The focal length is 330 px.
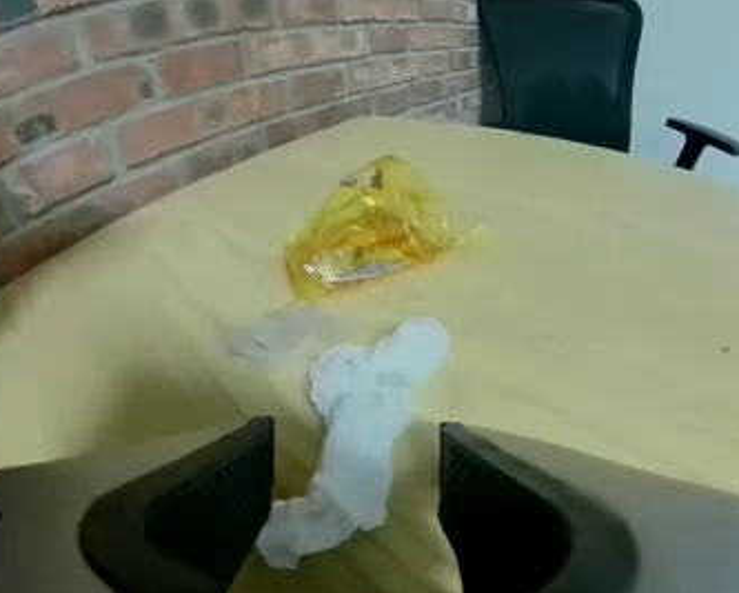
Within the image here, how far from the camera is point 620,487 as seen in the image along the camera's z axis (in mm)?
56

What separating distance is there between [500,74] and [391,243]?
0.870 metres

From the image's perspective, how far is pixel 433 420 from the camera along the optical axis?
0.403 feet

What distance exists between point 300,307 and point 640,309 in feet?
0.581

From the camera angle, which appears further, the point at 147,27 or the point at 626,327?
the point at 147,27

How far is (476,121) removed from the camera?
2.938 feet

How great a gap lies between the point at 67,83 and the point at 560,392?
17.36 inches

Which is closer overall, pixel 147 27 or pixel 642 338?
pixel 642 338

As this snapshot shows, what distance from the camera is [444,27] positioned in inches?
23.96

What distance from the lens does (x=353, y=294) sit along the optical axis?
17.7 centimetres

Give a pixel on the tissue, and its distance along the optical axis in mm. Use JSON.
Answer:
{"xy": [360, 429], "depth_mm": 129}

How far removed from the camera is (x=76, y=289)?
207 millimetres

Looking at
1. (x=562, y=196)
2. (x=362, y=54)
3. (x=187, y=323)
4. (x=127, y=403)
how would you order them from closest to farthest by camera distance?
(x=127, y=403), (x=187, y=323), (x=562, y=196), (x=362, y=54)

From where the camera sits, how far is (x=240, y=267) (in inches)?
8.09

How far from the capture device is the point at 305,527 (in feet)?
0.307

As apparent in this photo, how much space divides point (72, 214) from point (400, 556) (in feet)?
1.304

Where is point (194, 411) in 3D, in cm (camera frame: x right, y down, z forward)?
(-7.4, 5.1, 13.1)

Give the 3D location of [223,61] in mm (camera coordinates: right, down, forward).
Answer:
(-175, -277, 319)

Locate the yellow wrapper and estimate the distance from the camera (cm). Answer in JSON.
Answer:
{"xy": [365, 229], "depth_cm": 17.3}
